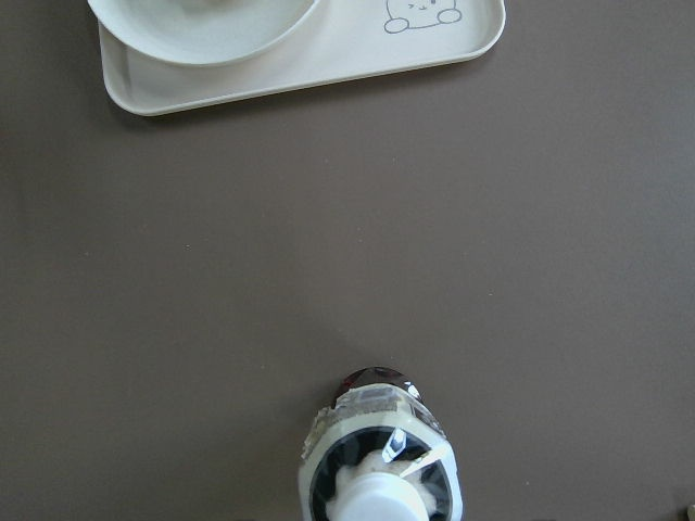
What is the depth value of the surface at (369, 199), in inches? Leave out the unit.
14.8
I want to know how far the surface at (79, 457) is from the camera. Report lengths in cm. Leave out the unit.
36.3
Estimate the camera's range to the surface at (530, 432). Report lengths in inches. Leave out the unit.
13.8
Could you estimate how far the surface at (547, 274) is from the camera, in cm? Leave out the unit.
36.2
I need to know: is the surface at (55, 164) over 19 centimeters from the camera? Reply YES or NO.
YES
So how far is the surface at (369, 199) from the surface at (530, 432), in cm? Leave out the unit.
20.1
